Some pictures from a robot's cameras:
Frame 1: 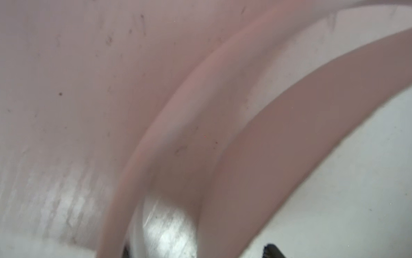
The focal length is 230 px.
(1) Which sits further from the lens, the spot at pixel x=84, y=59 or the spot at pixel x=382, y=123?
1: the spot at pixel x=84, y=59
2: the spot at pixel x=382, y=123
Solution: 2
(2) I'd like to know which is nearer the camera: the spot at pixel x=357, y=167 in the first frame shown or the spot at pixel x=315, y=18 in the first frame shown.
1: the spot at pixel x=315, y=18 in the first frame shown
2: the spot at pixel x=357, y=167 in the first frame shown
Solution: 1
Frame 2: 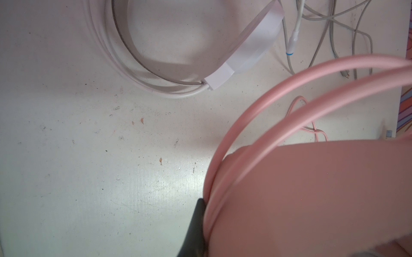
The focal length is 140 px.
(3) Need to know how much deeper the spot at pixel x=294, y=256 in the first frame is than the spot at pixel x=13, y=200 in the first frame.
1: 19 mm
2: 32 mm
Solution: 2
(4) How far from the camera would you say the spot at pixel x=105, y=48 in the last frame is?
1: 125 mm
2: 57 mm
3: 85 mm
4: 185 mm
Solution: 4
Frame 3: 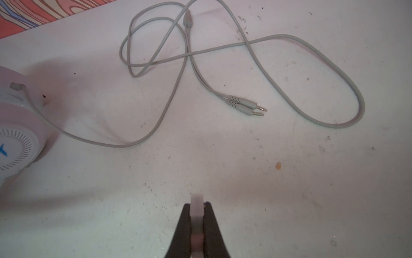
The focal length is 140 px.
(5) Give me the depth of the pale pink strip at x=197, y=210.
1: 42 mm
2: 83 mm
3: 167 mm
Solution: 2
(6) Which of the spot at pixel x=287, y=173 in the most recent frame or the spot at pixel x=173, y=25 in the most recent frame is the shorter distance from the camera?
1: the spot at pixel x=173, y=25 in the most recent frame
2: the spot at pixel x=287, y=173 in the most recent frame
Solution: 2
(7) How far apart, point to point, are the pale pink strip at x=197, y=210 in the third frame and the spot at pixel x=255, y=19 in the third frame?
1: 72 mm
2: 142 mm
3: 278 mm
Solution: 3
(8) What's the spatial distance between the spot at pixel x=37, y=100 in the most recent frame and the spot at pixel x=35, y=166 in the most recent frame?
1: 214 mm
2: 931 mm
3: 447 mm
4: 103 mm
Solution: 4
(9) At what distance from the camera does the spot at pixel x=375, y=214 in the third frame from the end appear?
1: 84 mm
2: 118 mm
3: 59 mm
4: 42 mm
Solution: 2
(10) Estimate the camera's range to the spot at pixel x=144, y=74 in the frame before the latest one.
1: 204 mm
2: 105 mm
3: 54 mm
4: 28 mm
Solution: 1
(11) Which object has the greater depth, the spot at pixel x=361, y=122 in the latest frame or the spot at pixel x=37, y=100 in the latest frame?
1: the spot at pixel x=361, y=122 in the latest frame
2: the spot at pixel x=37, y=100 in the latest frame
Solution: 2
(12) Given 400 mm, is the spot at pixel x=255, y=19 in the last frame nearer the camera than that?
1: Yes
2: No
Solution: 1
